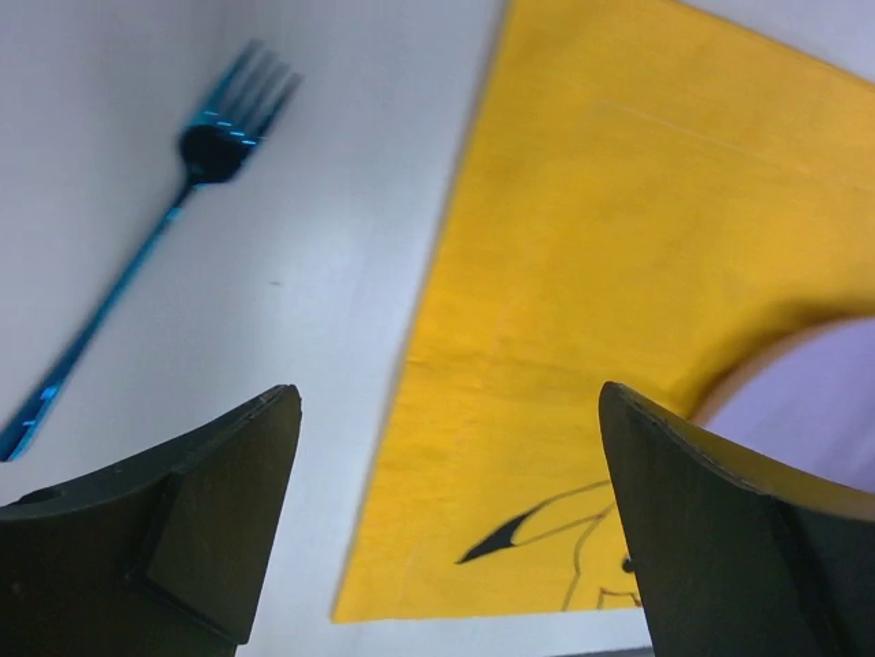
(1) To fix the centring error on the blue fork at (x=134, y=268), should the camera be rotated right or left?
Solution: Left.
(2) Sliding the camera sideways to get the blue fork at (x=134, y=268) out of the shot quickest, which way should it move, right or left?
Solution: Right.
